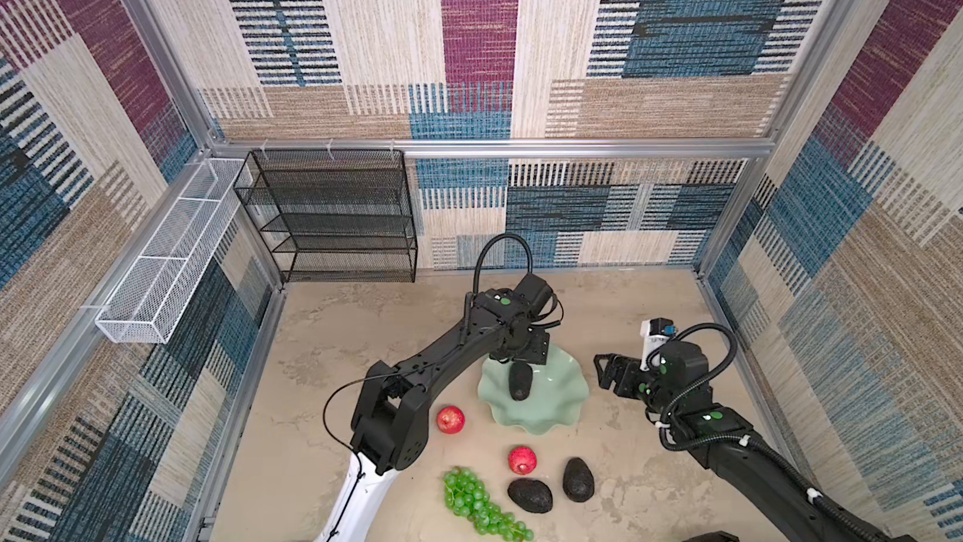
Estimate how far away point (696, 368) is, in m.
0.632
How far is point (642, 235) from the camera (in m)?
1.198
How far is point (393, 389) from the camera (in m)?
0.611
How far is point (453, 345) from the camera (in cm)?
62.2
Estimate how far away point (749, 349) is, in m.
1.087
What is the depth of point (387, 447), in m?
0.575
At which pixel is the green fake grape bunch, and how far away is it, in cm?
(466, 496), 81.2 cm
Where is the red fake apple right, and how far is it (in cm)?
(523, 460), 84.7 cm
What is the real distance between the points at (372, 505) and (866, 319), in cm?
85.9
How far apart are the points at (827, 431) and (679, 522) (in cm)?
33.4
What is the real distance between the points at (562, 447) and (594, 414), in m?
0.118
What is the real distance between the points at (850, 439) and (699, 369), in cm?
41.6
